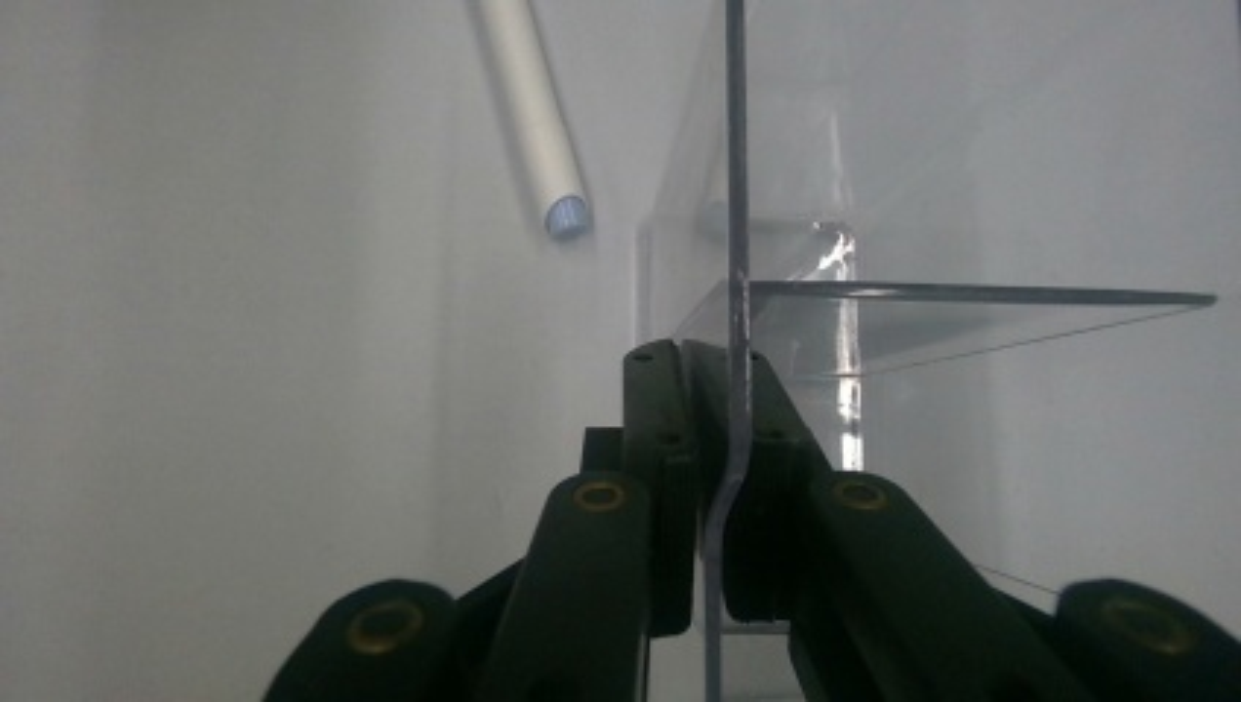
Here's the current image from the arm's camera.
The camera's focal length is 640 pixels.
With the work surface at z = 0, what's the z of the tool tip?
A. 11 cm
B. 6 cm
B.
